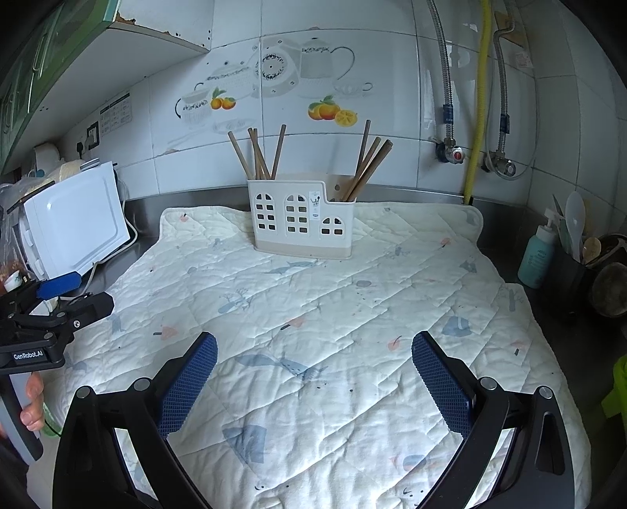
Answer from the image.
Find the depth of the quilted mat at (333, 320). (in cm)
Answer: 30.2 cm
Find the depth of the yellow hose at (480, 98). (in cm)
Answer: 29.7 cm
Find the depth of the spot at (491, 156). (in cm)
Answer: 37.3 cm
Find the depth of the spot at (258, 213). (in cm)
Answer: 43.6 cm
Find the depth of the spot at (340, 354). (in cm)
Answer: 25.4 cm
Find the depth of the white house-shaped utensil holder at (303, 219). (in cm)
Answer: 41.3 cm
Estimate, in the real 3D scene, the distance from the quilted mat at (333, 320) to the white house-shaped utensil holder at (303, 219). (in cm)
Answer: 19.3 cm
